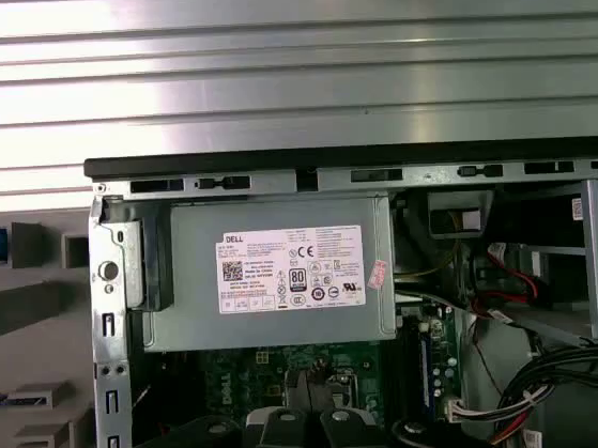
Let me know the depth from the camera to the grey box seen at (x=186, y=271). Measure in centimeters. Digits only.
22.0
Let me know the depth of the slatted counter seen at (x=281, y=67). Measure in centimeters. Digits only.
38.6
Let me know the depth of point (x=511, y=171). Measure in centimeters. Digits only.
22.4
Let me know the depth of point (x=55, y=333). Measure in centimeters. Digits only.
36.0
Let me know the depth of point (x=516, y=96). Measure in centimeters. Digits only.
39.8
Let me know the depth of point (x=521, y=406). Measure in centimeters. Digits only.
32.1
